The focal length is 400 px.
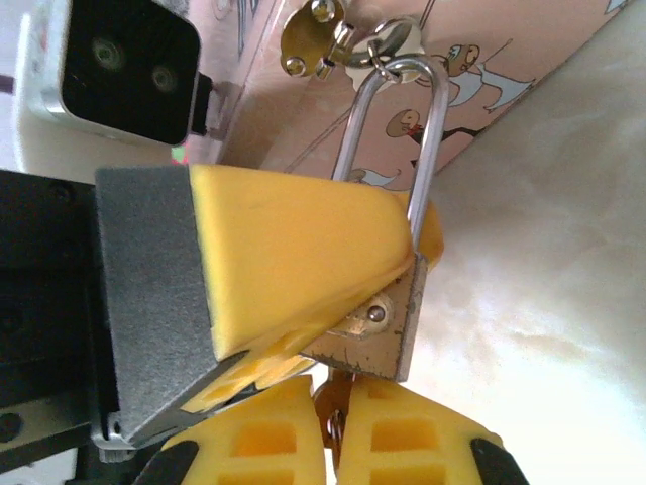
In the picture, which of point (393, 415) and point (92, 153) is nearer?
point (393, 415)

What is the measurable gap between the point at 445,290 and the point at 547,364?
46mm

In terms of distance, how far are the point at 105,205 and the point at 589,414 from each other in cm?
12.5

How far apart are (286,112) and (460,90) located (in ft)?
0.177

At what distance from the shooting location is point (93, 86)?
113mm

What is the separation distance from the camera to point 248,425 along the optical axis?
70 mm

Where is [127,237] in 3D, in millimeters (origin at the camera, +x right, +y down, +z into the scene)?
(-32, -1, 64)

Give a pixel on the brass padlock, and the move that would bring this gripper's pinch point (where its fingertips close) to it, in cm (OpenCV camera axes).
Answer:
(389, 323), offset (1.2, -2.1, -1.7)

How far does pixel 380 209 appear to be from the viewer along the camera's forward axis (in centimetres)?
7.3

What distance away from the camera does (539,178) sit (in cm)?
12.3

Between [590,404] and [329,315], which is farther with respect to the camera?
[590,404]

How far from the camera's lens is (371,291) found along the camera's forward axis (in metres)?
0.072

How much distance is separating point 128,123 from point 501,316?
134mm

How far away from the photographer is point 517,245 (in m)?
0.128

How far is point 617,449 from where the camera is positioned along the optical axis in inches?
3.87

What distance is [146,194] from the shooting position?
0.204ft

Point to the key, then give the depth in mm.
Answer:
[334,412], 75 mm

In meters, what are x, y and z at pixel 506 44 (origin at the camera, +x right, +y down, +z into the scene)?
(0.050, -0.055, 0.107)

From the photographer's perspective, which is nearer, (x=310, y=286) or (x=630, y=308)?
(x=310, y=286)
